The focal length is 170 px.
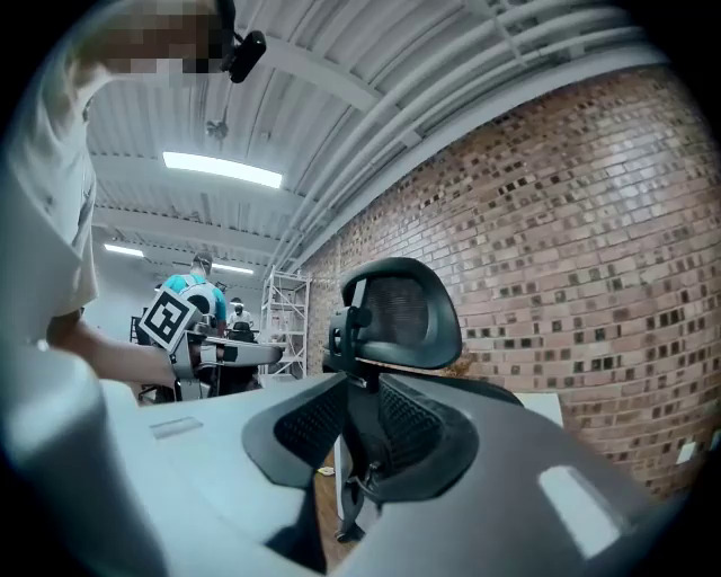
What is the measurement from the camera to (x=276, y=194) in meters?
2.00

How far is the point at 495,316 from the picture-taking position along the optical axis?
0.69m

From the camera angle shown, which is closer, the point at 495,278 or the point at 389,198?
the point at 495,278

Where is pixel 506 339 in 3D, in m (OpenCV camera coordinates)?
(0.662, 0.231, 0.629)

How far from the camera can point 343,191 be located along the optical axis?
164.8cm

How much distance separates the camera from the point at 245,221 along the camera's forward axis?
2654mm

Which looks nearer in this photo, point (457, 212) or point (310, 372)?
point (457, 212)

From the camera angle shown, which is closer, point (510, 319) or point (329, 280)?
point (510, 319)

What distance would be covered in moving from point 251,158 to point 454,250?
233.3cm

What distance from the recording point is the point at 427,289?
10.18 inches

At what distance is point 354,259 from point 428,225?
2.849ft

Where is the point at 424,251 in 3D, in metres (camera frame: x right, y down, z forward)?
(0.408, -0.253, 1.080)

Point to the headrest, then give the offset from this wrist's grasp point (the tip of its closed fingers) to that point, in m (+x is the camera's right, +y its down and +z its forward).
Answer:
[400,309], offset (0.070, -0.020, 0.172)

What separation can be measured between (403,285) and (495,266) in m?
0.74

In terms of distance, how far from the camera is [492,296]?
71.2cm

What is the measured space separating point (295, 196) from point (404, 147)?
1.61 metres

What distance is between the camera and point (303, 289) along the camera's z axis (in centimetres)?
284.1

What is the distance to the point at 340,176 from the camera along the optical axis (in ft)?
4.80
